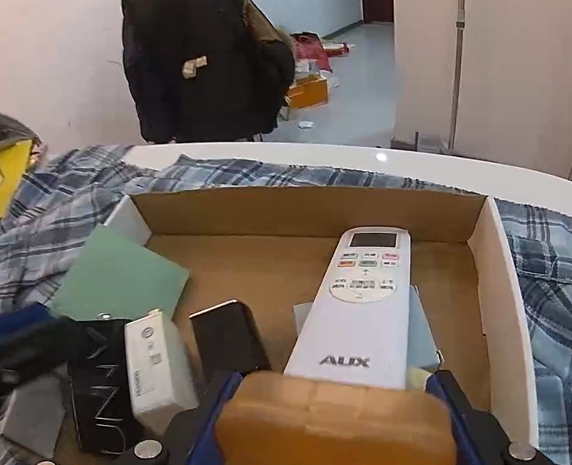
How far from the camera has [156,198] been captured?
0.815 feet

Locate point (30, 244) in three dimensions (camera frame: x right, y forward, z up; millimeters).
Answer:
(-239, 293, -3)

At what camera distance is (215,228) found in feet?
0.836

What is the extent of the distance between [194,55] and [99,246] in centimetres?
120.7

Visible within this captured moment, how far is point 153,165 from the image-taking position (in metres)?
0.363

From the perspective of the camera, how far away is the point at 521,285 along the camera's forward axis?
0.614 feet

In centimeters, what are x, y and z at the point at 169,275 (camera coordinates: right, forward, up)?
(-7.3, 22.5, -2.5)

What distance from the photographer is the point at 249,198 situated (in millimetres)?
233

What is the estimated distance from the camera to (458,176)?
28.0 cm

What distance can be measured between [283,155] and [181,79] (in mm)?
1121

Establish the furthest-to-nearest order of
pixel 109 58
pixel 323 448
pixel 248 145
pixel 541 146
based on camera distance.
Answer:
pixel 109 58, pixel 541 146, pixel 248 145, pixel 323 448

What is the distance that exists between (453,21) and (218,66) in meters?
0.833

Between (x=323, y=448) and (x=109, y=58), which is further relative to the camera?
(x=109, y=58)

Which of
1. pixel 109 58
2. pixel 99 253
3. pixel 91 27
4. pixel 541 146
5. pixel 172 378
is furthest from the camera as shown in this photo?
pixel 109 58

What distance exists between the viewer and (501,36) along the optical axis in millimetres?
1025

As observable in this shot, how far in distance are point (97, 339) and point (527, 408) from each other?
186mm

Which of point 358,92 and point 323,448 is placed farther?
point 358,92

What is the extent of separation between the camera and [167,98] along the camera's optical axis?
1.333 metres

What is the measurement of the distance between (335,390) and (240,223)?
16.7 centimetres

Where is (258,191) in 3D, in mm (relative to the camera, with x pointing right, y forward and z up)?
(-17, 229, 25)

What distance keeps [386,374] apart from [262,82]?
4.277ft

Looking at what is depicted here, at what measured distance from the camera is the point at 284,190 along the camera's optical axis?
0.224 m
